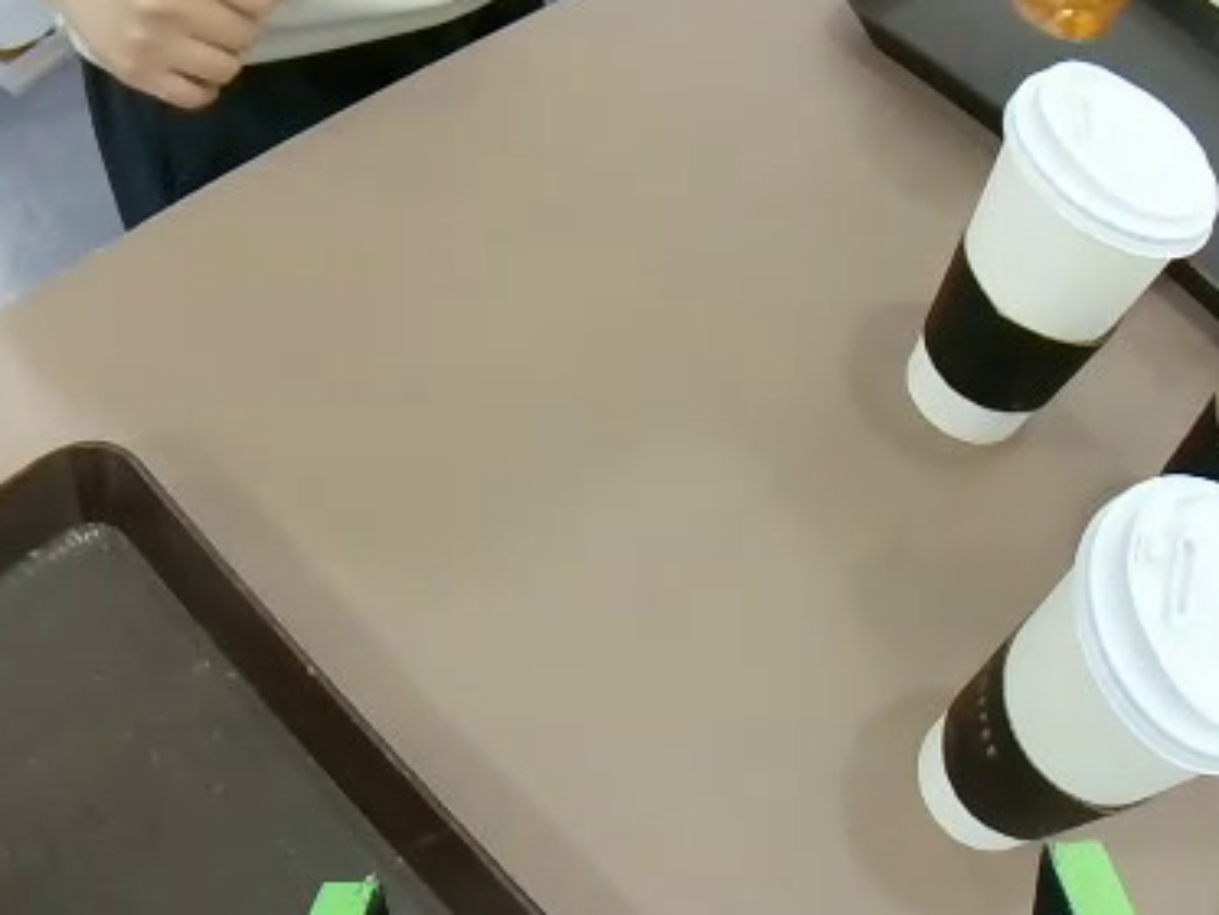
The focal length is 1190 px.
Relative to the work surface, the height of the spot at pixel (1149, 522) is 168 mm.
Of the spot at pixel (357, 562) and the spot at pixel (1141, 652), the spot at pixel (1141, 652) is higher.
